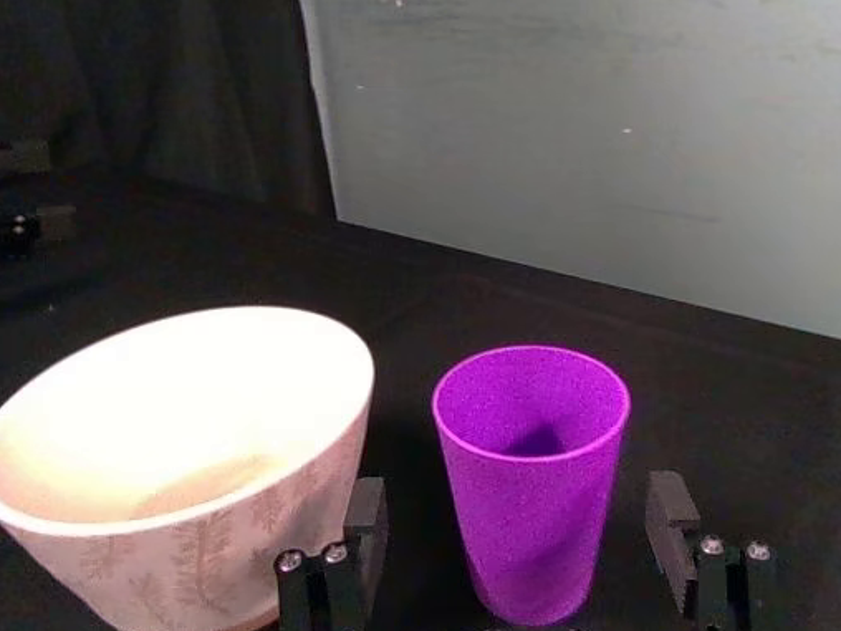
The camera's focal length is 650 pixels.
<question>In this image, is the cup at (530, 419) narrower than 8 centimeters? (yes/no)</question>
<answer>yes</answer>
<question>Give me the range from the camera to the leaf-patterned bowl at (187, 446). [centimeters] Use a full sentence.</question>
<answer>From where the picture was taken, the leaf-patterned bowl at (187, 446) is about 28.7 centimeters away.</answer>
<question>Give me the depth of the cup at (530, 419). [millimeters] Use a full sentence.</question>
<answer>Looking through the camera, the cup at (530, 419) is about 249 millimeters away.</answer>
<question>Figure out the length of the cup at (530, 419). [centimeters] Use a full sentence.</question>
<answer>The longest side of the cup at (530, 419) is approximately 9.5 centimeters.</answer>
